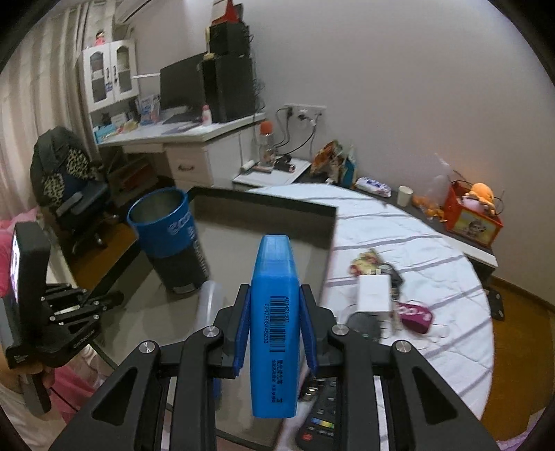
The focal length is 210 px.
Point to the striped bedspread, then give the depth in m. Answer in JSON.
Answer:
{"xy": [416, 250], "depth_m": 0.287}

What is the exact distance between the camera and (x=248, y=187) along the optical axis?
106.3 centimetres

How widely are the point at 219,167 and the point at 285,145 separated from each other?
470mm

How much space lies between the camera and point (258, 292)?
0.101 meters

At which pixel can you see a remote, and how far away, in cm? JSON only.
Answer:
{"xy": [318, 413], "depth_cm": 13.4}

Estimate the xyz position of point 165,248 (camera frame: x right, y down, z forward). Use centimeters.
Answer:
(-10.2, 1.0, 18.5)

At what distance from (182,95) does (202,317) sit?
147.7 cm

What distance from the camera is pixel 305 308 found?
0.093 meters

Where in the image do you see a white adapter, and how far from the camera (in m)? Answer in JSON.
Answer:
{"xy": [374, 295], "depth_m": 0.212}

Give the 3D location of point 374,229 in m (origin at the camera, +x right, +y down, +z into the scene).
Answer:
(0.167, -0.013, 0.328)

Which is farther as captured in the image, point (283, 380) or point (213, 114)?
point (213, 114)

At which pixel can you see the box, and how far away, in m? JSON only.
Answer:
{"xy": [264, 204], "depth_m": 0.311}

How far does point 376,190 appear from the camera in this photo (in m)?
0.998

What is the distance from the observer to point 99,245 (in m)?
1.338

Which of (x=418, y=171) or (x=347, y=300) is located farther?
(x=418, y=171)

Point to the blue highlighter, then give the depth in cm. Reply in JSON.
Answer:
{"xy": [274, 322], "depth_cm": 9.6}

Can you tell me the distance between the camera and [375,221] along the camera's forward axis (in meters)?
0.344

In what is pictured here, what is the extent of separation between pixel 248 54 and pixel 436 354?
1.367m

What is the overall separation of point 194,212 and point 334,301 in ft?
0.861

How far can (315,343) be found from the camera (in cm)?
7.1

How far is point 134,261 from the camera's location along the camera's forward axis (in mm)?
235

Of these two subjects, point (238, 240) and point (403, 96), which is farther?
point (403, 96)
